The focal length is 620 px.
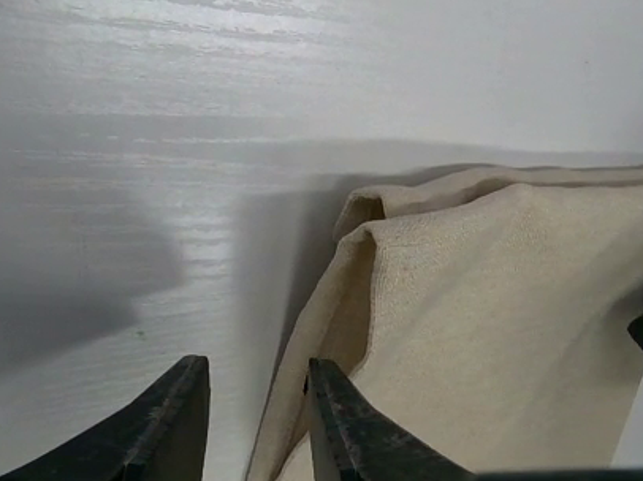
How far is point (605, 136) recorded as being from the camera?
0.859ft

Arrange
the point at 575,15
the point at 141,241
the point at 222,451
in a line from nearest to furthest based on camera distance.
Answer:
the point at 141,241 < the point at 222,451 < the point at 575,15

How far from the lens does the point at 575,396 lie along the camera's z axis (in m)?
0.319

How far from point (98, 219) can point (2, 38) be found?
0.137ft

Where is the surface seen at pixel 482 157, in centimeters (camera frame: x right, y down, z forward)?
(5.4, -2.8, 21.8)

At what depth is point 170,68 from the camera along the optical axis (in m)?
0.141

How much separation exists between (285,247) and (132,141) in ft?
0.183

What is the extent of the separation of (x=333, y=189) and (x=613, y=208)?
13.5 cm

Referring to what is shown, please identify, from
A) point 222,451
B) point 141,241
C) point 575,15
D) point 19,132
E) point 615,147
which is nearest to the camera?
point 19,132

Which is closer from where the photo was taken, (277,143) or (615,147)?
(277,143)

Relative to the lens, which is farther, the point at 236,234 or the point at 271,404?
the point at 271,404

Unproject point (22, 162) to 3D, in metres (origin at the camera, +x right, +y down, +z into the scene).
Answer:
(-0.062, -0.016, 0.127)

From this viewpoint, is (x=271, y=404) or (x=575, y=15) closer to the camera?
(x=271, y=404)

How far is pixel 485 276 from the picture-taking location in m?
0.227

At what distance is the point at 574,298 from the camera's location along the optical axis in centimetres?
27.5

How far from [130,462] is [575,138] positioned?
0.722ft

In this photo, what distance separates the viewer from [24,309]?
0.137m

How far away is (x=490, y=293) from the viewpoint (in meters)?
0.235

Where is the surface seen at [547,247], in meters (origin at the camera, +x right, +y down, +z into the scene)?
(0.086, 0.003, 0.242)

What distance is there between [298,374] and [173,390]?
7.9cm

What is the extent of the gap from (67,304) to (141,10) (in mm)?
68

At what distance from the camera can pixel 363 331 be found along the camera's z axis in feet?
0.611

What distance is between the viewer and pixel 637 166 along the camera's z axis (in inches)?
11.27
